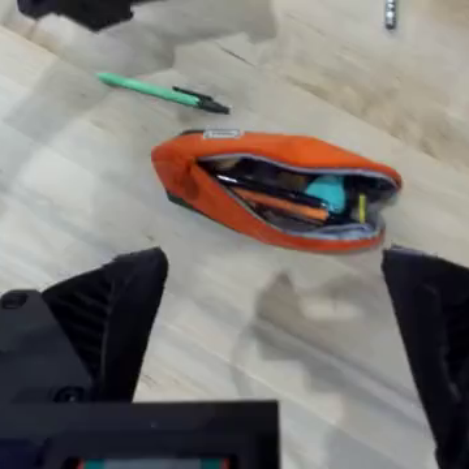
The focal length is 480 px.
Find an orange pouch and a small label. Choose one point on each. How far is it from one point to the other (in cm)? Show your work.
Orange pouch: pixel (237, 175), depth: about 45.9 cm
Small label: pixel (215, 134), depth: about 42.3 cm
Gap across the image: about 3.6 cm
Depth gap = 45.9 - 42.3 = 3.6 cm
Distance = sqrt(gap across the image^2 + depth gap^2) = sqrt(3.6^2 + 3.6^2) = 5.1 cm
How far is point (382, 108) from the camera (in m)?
0.49
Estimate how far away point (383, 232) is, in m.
0.47
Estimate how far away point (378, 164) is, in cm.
39.8
